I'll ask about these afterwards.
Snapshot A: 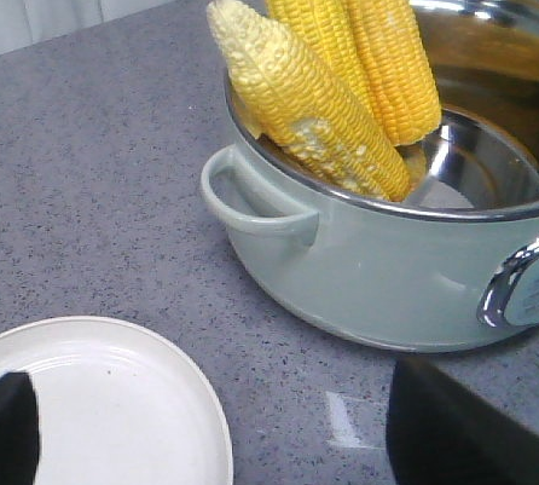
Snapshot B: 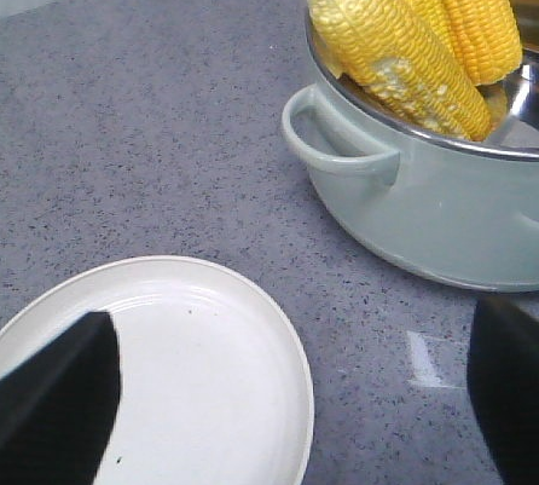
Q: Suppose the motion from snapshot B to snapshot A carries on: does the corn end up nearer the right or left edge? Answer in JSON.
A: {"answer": "left"}
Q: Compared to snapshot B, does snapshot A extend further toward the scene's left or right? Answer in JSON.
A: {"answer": "right"}
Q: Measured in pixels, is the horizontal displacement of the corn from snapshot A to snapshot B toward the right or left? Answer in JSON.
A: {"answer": "right"}
